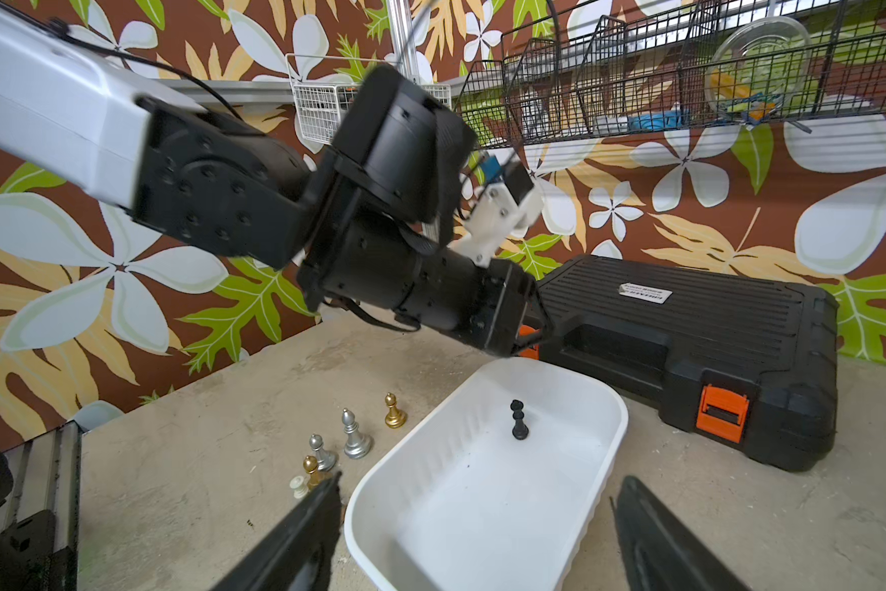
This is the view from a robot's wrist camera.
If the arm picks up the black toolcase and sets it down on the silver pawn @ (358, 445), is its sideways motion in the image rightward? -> no
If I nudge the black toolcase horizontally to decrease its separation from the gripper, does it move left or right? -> left
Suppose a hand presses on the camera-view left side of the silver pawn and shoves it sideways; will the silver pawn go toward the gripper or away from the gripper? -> toward the gripper
